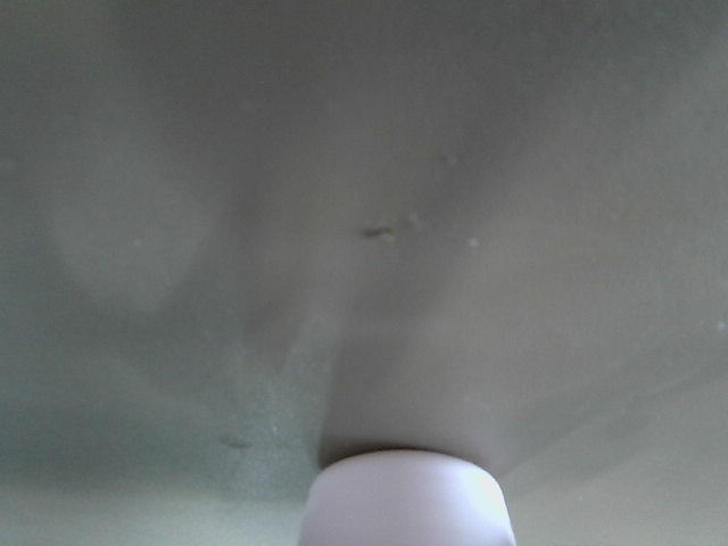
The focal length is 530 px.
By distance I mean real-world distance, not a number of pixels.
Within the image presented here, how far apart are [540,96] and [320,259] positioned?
4.2 centimetres

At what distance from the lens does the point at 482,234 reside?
8.1 cm

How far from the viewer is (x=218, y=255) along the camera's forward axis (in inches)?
3.39

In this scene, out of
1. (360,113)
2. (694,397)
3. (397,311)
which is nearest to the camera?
(360,113)

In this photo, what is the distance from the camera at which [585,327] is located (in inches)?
3.86

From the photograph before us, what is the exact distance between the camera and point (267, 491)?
177mm

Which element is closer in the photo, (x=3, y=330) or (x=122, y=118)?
(x=122, y=118)

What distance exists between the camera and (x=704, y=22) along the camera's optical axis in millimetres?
55

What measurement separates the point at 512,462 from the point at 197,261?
110mm

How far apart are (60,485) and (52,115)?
160 millimetres

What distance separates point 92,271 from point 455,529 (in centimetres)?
10.2

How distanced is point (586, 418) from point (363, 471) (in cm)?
5.9

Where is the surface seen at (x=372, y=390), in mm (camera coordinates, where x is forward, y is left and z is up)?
(120, -2, -27)

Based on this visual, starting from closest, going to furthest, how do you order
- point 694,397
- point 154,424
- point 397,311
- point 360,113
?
point 360,113 < point 397,311 < point 694,397 < point 154,424

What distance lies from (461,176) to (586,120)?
17mm

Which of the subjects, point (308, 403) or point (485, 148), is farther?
point (308, 403)

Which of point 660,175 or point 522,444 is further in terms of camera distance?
point 522,444

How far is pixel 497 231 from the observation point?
8.0 cm

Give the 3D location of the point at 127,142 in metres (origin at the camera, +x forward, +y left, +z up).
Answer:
(0.070, 0.031, 0.017)

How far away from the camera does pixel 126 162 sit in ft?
0.237

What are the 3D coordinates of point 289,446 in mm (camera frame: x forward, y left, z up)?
(147, 21, -49)

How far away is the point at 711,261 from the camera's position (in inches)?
3.28

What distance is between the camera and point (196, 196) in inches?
3.01
